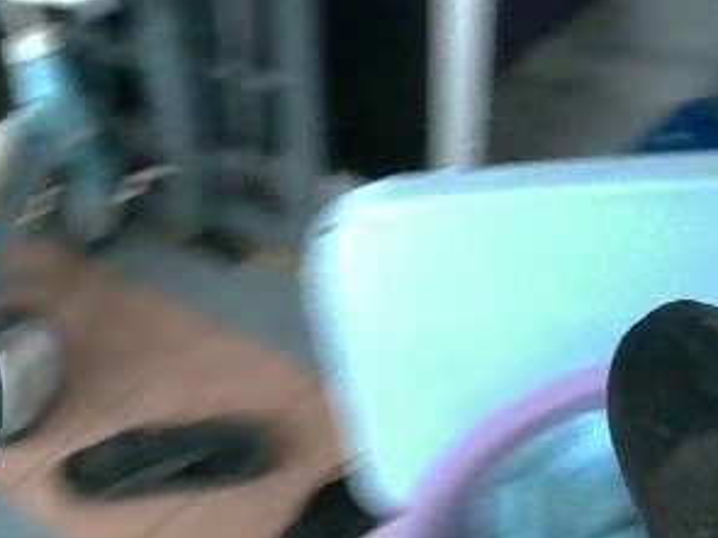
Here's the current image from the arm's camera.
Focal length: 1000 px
(1) From the camera, how far is the spot at (305,171)? Use a full sentence.
Solution: The photo places the spot at (305,171) at a depth of 1234 mm.
(2) What's the range from the camera to the spot at (439,534)? Use a full sentence.
Solution: In camera coordinates, the spot at (439,534) has a depth of 370 mm.
(3) Am I right that the spot at (432,295) is closer to the camera than the spot at (441,79), or not? Write 1 for yes and 0 for no.
Solution: 1
(4) How far does the camera sit from the spot at (432,105)? Use a full sentence.
Solution: The depth of the spot at (432,105) is 1234 mm.
(5) How far from the camera would you say the spot at (490,497) is? Use a full sentence.
Solution: Relative to the camera, the spot at (490,497) sits at a depth of 388 mm.
